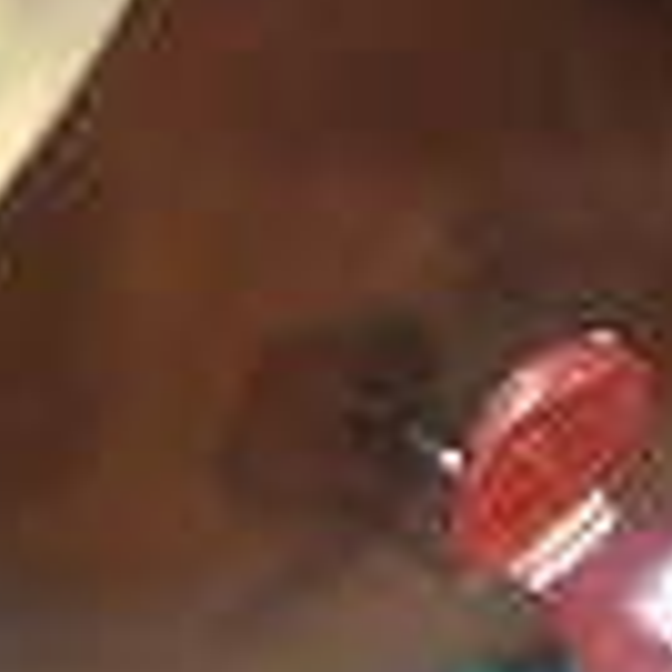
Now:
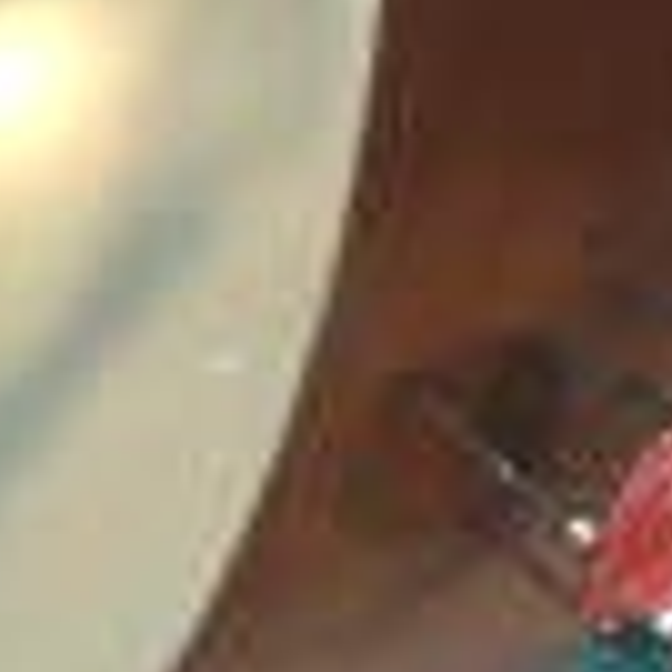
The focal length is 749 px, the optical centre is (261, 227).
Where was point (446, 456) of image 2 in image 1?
[322, 438]
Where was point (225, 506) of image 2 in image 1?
out of view
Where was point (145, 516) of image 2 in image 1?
out of view
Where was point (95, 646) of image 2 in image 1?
[62, 0]
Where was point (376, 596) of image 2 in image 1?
[257, 587]
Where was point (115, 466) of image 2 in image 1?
out of view
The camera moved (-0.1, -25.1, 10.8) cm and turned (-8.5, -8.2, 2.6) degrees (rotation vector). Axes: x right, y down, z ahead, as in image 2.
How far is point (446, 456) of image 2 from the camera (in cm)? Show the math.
Same point in image 1: (322, 438)
Lens distortion: too large to triangulate
Depth by eye ≈ 138.7 cm
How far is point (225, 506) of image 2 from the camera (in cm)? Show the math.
Same point in image 1: out of view, so can't triangulate
Depth by eye ≈ 18.2 cm
